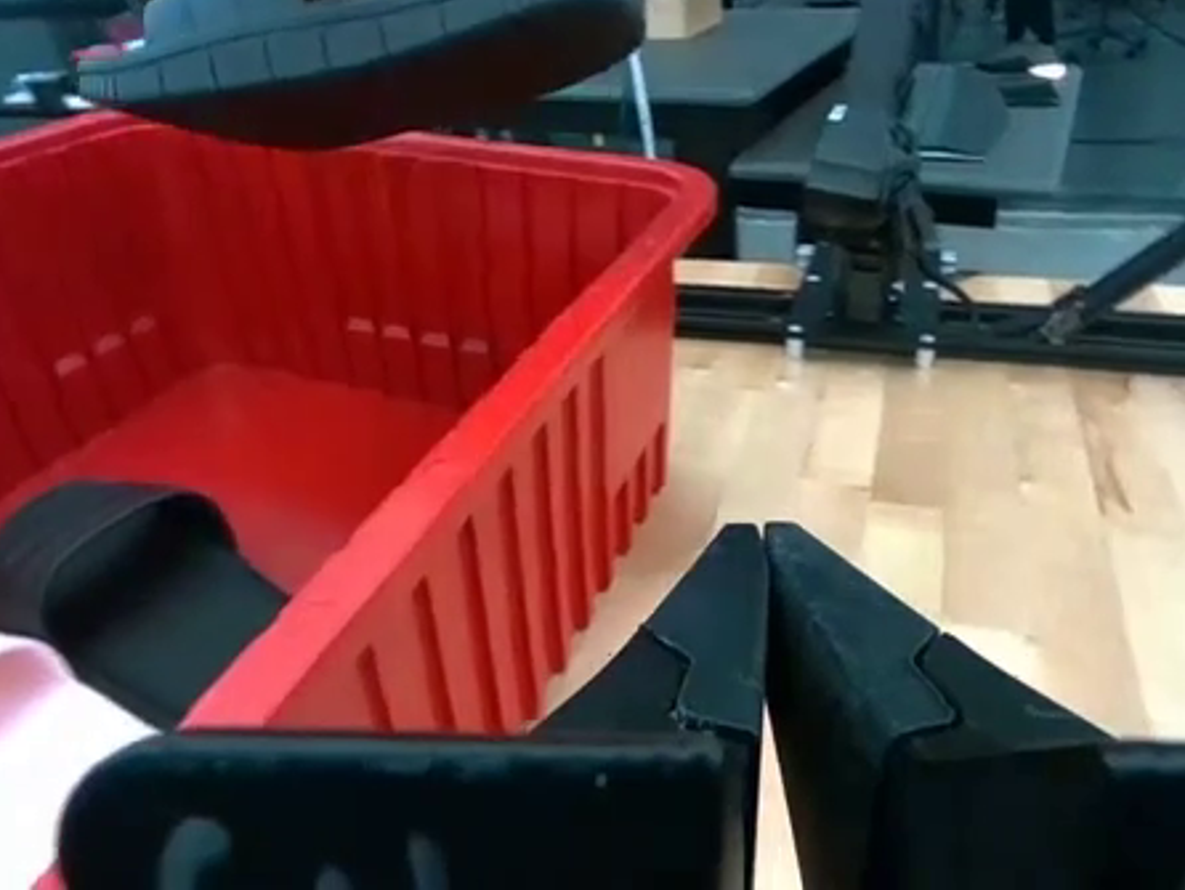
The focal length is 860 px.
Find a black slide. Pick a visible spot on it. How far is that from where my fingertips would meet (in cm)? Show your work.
Where the fingertips would meet: pixel (740, 569), depth ~ 11.0 cm
Black slide: pixel (112, 575), depth ~ 43.4 cm
Ahead = object depth - fingertip depth = 43.4 - 11.0 = 32.4 cm
Right of the fingertips ~ -28.9 cm
Down from the fingertips ~ 6.0 cm
Total distance = sqrt(ahead**2 + right**2 + down**2) = sqrt(32.4**2 + (-28.9)**2 + 6.0**2) = 43.8 cm
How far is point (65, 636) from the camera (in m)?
0.41
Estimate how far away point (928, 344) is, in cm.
70.8
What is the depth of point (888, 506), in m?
0.56
